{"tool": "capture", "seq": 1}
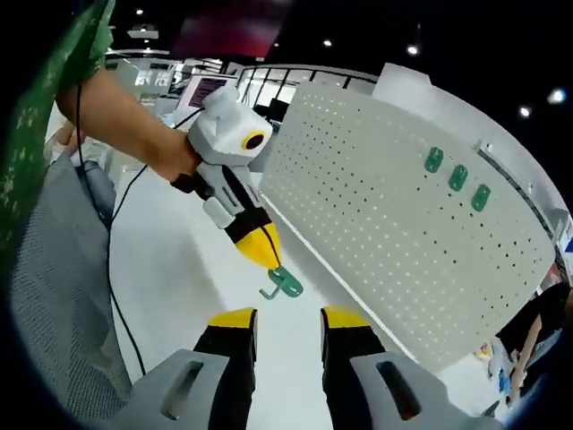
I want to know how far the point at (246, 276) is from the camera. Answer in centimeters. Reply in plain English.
Looks like 31.9 centimetres.

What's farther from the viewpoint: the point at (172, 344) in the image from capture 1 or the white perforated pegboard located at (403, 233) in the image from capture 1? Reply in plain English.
The white perforated pegboard located at (403, 233) in the image from capture 1 is more distant.

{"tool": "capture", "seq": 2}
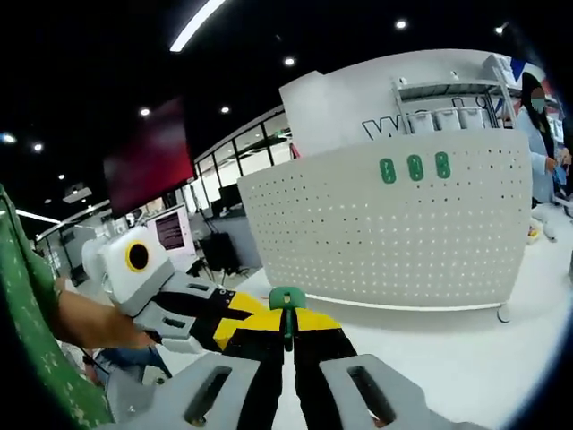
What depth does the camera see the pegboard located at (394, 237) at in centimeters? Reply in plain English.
Its depth is about 32.1 centimetres.

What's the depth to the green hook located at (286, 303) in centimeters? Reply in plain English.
I'd estimate 12.2 centimetres.

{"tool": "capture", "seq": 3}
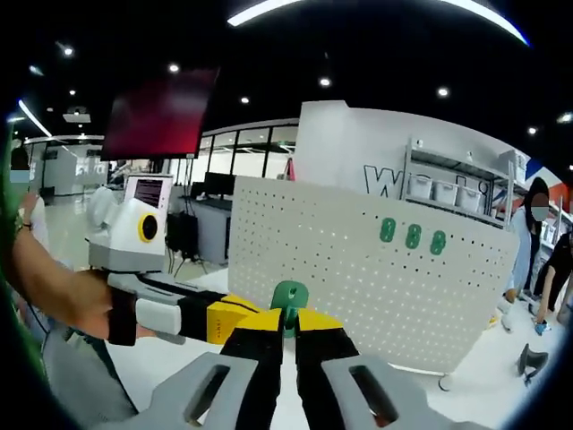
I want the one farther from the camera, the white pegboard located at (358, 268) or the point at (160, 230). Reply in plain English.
The white pegboard located at (358, 268) sits farther back.

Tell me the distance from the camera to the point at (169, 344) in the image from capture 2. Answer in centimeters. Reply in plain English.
It's 10.0 centimetres away.

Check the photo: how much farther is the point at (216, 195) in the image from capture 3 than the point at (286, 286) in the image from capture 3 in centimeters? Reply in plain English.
By about 273.6 centimetres.

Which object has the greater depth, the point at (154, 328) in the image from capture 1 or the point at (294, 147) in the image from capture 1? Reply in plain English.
That's the point at (294, 147) in the image from capture 1.

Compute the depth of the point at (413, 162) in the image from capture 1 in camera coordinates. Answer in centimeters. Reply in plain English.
It's roughly 26.1 centimetres from the lens.

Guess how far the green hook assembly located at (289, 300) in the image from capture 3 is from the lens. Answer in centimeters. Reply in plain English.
It's 12.3 centimetres away.

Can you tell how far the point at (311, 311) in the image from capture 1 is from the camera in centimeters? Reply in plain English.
Around 30.8 centimetres.

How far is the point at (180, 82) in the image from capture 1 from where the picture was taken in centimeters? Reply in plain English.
Approximately 296.8 centimetres.

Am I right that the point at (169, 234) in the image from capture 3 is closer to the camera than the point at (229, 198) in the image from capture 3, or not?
yes

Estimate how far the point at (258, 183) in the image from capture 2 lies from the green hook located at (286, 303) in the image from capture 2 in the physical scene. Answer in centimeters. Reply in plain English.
Roughly 39.2 centimetres in a straight line.

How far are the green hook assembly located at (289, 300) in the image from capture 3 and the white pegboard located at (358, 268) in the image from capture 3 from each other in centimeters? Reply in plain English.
Looks like 26.3 centimetres.

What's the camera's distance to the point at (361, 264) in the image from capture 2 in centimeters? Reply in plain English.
About 38.4 centimetres from the camera.

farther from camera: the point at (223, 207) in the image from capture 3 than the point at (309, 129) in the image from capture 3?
no

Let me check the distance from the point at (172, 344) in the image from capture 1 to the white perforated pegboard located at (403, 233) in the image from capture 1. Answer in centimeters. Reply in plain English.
Somewhere around 39.5 centimetres.

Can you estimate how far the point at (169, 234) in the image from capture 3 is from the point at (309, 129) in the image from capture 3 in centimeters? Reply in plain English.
I get 260.8 centimetres.

